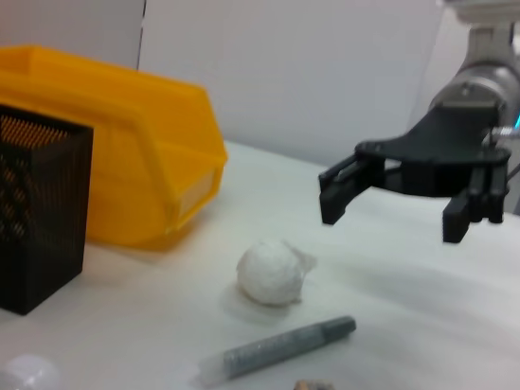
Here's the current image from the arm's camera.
Determine whether the paper ball at (272, 273) is narrower than 2 centimetres. Answer yes or no.
Answer:
no
How much distance separates the camera from the paper ball at (272, 273), in cm?
Answer:
Looks like 40.7 centimetres.
